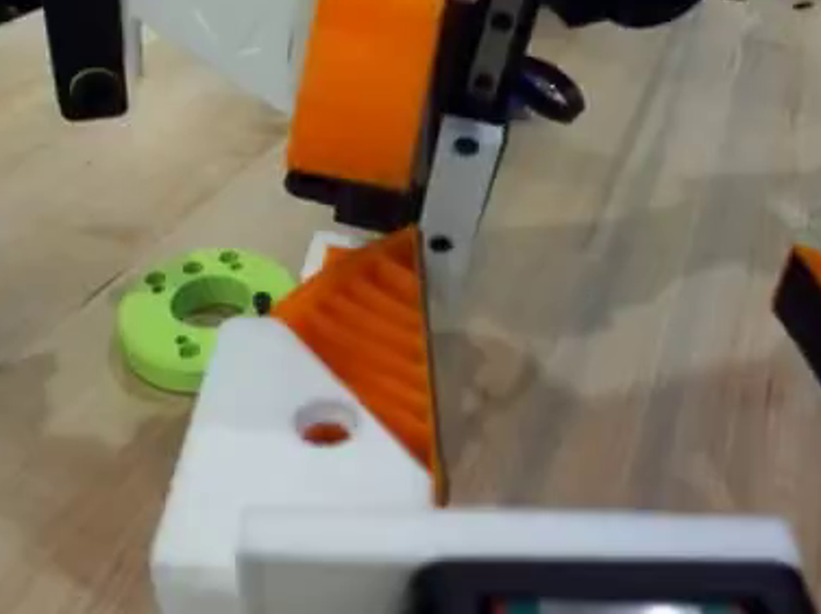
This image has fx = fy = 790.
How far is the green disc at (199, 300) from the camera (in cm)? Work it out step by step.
Physical size ~ 8.6 cm
Endpoints: (134, 371), (247, 250)
Apparent size = sqrt((247 - 134)**2 + (371 - 250)**2) = 166 px
Distance = focal length * physical size / apparent size = 790 * 8.6 / 166 = 40.9 cm
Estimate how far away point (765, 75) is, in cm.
69.2
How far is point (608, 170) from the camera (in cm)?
54.9
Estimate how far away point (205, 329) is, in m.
0.375
